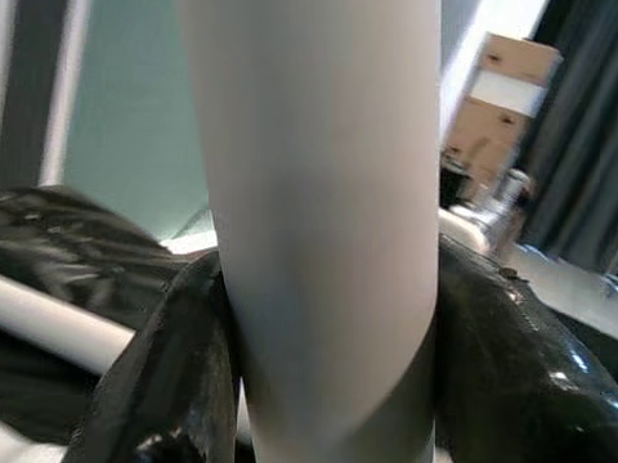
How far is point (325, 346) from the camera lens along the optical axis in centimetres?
7.1

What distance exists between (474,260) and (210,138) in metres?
0.043

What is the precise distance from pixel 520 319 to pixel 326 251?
0.083ft

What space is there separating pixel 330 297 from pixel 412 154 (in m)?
0.021

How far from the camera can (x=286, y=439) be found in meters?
0.080

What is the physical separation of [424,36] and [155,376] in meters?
0.052

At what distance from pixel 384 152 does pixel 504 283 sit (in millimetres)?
26

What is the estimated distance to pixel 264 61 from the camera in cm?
6.0

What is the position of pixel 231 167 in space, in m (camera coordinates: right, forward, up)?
(-0.010, 0.067, 0.008)

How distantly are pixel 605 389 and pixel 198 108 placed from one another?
59mm

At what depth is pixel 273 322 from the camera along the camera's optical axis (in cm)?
7.1

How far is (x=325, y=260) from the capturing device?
0.216ft

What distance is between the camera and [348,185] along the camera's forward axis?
0.208ft

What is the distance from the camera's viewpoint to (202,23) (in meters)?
0.063

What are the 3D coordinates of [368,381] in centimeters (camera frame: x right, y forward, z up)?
(0.8, 7.3, -2.1)

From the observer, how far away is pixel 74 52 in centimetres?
68.4

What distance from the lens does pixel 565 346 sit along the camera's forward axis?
0.063 m

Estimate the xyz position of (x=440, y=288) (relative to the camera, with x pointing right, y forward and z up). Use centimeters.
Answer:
(1.9, 7.7, -0.8)
